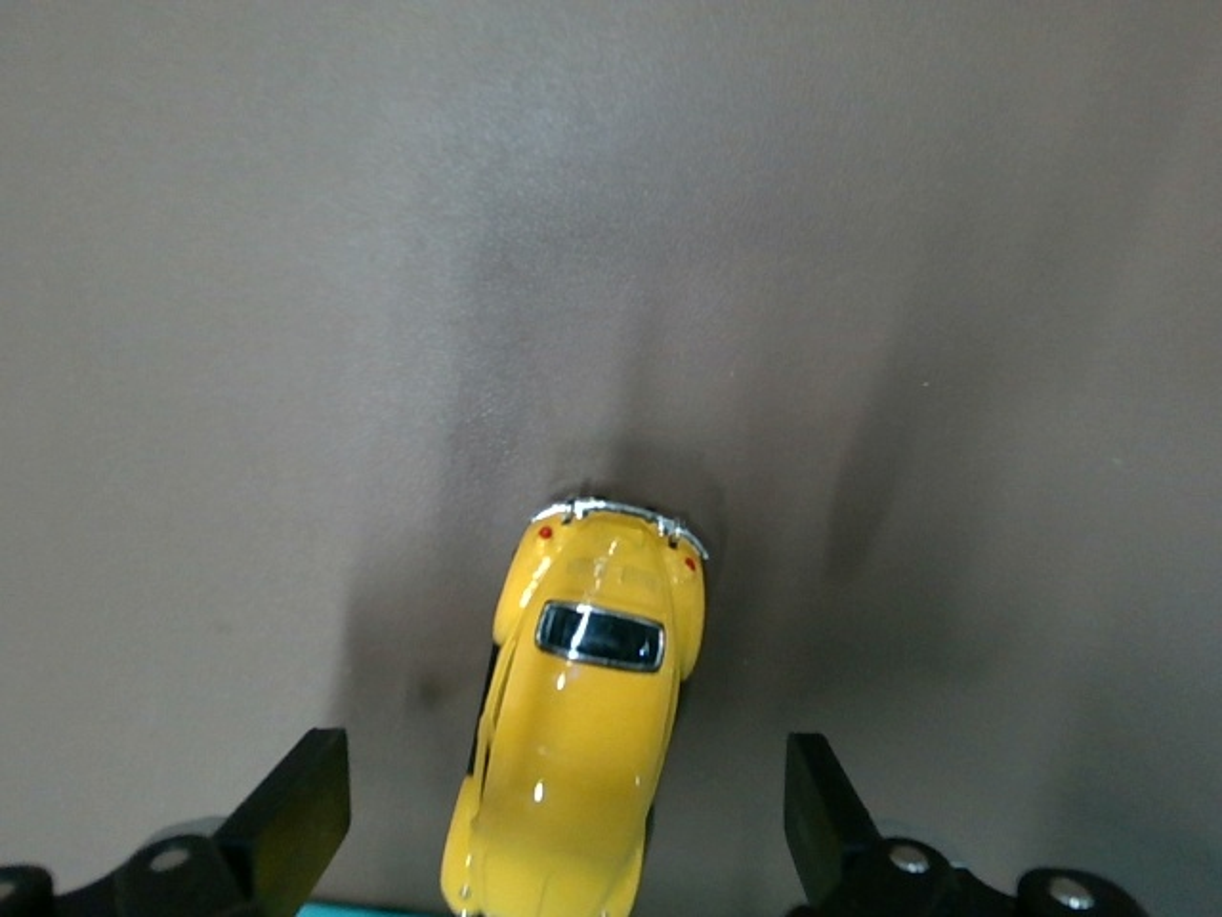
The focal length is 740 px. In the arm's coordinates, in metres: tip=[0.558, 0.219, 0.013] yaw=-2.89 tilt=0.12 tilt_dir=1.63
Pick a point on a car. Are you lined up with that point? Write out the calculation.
Car: pixel (583, 719)
Going straight down, the gripper lands at: (570, 746)
Gap right in the picture ~ 0.005 m
Gap up in the picture ~ 0.019 m
Picture right, in the arm's axes = (cos(yaw), sin(yaw)) = (cos(-2.89), sin(-2.89)) = (-0.969, -0.249)
Picture up, in the arm's axes = (-sin(yaw), cos(yaw)) = (0.249, -0.969)
Move = gap right * picture right + gap up * picture up = 0.005 * (-0.969, -0.249) + 0.019 * (0.249, -0.969) = (0.000, -0.020) m
Goal = tip + move = (0.558, 0.219) + (0.000, -0.020) = (0.558, 0.199) m
Distance to move = sqrt(0.000**2 + (-0.020)**2) = 0.02000 m
Lined up (within 0.02 m)? 0.02000 >= 0.02, so no
